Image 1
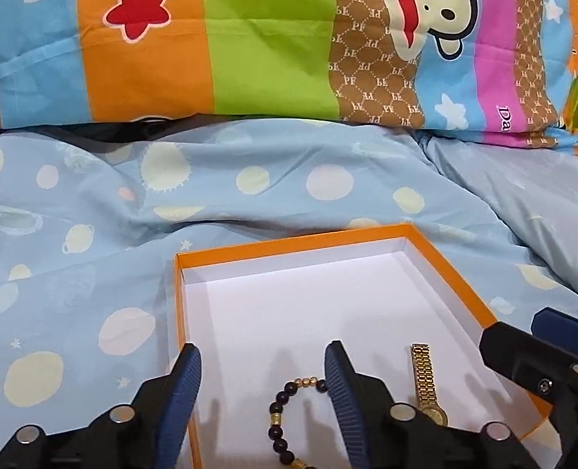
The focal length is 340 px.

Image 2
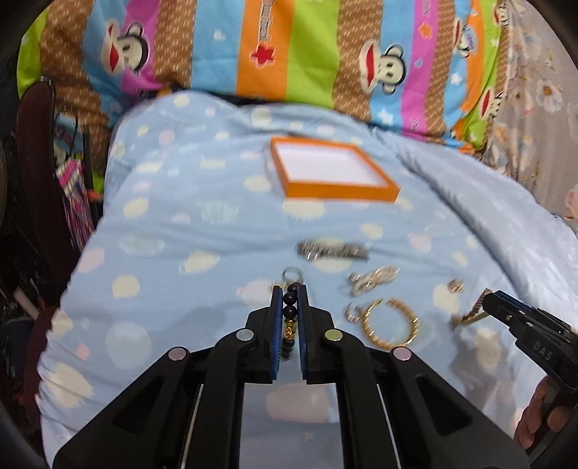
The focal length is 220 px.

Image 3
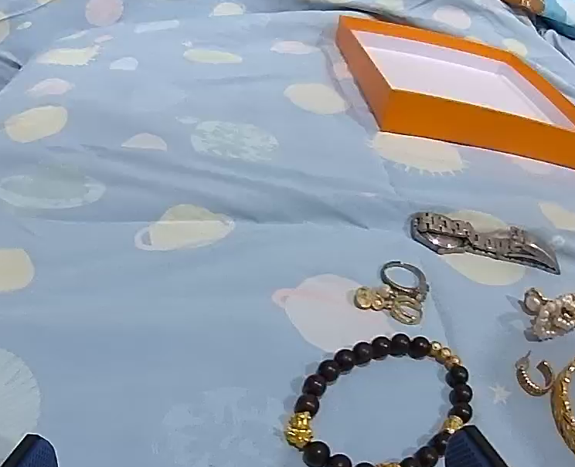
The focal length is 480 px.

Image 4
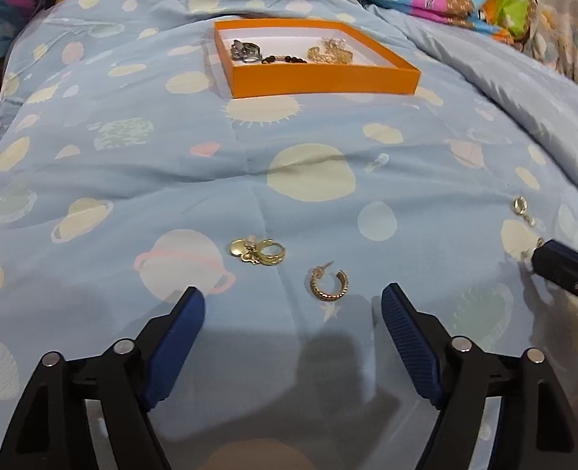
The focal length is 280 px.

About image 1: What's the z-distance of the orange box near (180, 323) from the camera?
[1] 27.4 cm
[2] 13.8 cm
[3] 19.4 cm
3
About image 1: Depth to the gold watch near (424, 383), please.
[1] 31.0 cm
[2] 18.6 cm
2
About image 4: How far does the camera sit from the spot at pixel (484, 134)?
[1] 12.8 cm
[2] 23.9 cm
2
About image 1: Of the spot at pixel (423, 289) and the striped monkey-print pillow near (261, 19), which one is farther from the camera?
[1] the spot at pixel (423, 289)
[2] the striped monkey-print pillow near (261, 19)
2
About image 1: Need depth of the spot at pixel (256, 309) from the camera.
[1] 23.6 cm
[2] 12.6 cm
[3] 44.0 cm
1
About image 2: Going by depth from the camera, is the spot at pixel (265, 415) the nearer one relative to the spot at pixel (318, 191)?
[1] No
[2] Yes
2
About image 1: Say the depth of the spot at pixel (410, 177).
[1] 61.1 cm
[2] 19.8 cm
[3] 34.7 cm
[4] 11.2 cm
3
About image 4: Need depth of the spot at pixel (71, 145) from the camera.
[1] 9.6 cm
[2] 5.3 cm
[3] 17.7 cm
3
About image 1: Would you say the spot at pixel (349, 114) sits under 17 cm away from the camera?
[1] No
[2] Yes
1
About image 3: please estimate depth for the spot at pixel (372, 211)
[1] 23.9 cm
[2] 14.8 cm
1
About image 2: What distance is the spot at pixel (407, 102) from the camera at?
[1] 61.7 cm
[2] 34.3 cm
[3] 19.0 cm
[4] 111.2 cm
1
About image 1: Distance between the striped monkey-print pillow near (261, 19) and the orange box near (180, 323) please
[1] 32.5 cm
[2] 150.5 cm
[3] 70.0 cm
1
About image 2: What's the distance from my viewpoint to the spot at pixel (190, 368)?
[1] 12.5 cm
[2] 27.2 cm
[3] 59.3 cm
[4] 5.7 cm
4
